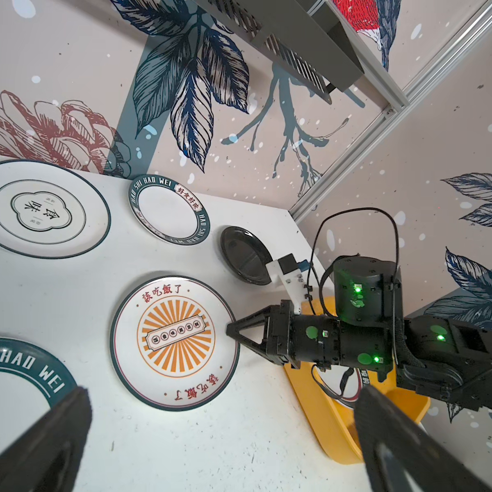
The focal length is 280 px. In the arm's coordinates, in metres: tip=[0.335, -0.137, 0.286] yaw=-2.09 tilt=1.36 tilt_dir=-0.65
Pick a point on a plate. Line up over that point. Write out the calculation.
Plate: at (174, 340)
Spot straight below the gripper: below the picture
Error right in the picture ≈ 0.087 m
Error up in the picture ≈ 0.180 m
Picture right, in the arm's axes = (cos(yaw), sin(yaw)) = (cos(-2.09), sin(-2.09)) = (-0.496, -0.868)
Picture up, in the arm's axes = (-sin(yaw), cos(yaw)) = (0.868, -0.496)
Move = error right × picture right + error up × picture up = 0.087 × (-0.496, -0.868) + 0.180 × (0.868, -0.496) = (0.113, -0.165) m
Goal = tip + move = (0.335, -0.137) + (0.113, -0.165) = (0.448, -0.302) m
Distance to move = √(0.113² + (-0.165)²) = 0.200 m
Lined up before the move (within 0.02 m)? 0.200 ≥ 0.02, so no
